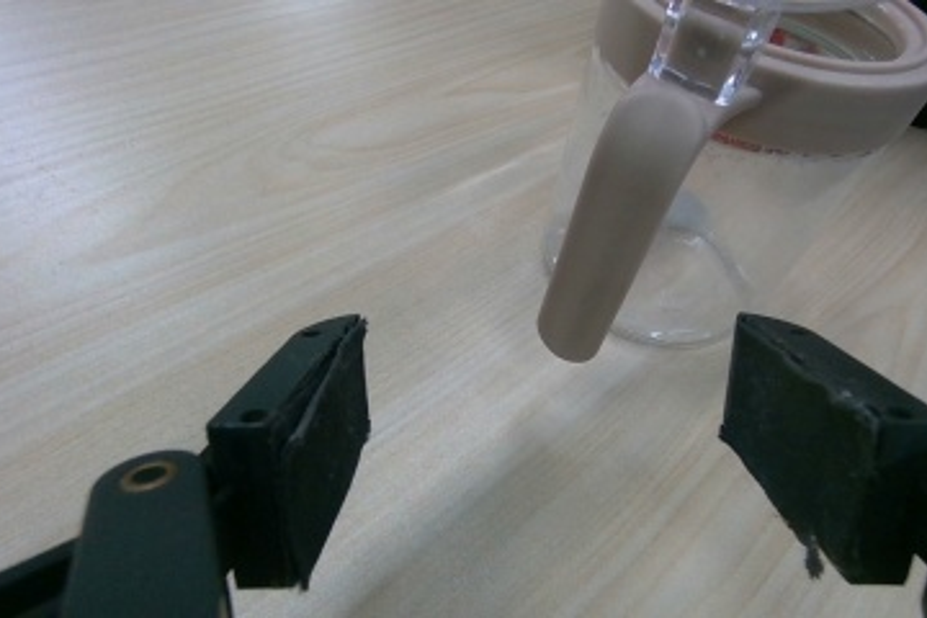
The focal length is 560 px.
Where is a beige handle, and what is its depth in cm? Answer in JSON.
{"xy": [663, 122], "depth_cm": 10.2}
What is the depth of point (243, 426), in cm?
6.4
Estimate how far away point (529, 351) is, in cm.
17.1
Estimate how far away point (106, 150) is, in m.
0.200
